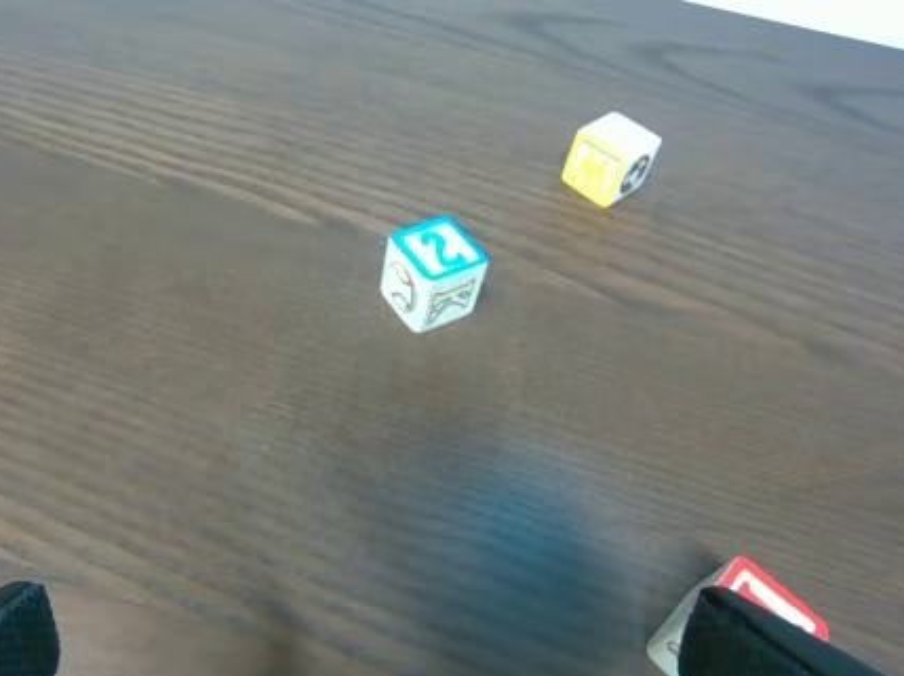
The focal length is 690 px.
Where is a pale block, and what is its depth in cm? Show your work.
Position in the image: (435, 264)
Endpoints: (398, 230), (464, 314)
Size in the image = sqrt((464 - 398)**2 + (314 - 230)**2) = 107 px
Physical size ~ 4.4 cm
Depth = focal length * physical size / size in the image = 690 * 4.4 / 107 = 28.4 cm
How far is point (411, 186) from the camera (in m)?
0.337
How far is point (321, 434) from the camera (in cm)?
24.5
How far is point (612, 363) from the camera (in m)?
0.279
